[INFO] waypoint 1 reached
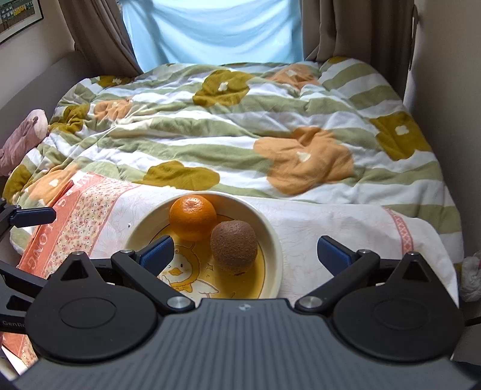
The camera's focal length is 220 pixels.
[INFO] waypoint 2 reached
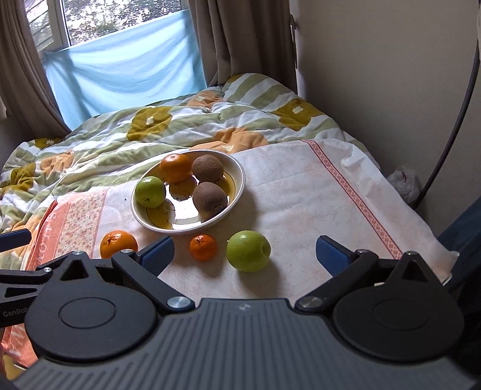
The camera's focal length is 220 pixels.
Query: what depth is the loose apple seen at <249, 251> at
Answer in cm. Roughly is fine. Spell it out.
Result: Twenty-five centimetres
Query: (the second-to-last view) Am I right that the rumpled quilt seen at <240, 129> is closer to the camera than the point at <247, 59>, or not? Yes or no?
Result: Yes
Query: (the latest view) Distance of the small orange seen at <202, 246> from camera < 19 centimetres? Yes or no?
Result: No
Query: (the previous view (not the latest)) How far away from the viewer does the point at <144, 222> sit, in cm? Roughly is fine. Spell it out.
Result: Twenty-eight centimetres
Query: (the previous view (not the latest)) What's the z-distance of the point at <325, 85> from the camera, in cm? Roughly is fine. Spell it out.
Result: Eighty-eight centimetres
